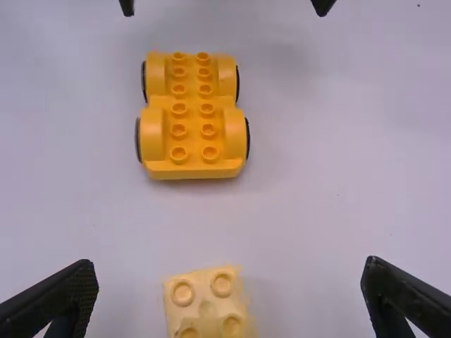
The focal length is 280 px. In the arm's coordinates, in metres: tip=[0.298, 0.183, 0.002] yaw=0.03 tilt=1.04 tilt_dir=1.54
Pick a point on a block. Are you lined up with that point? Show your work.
Block: at (208, 303)
Going straight down, the gripper lands at: (222, 286)
Gap right in the picture ≈ -0.006 m
Gap up in the picture ≈ -0.007 m
Picture right, in the arm's axes = (cos(yaw), sin(yaw)) = (cos(0.03), sin(0.03)) = (1.000, 0.030)
Picture up, in the arm's axes = (-sin(yaw), cos(yaw)) = (-0.030, 1.000)
Move = gap right · picture right + gap up · picture up = -0.006 · (1.000, 0.030) + (-0.007) · (-0.030, 1.000) = (-0.006, -0.007) m
Goal = tip + move = (0.298, 0.183) + (-0.006, -0.007) = (0.292, 0.176) m
Length of the move = √((-0.006)² + (-0.007)²) = 0.009 m
Lined up (within 0.02 m)? 0.009 < 0.02, so yes
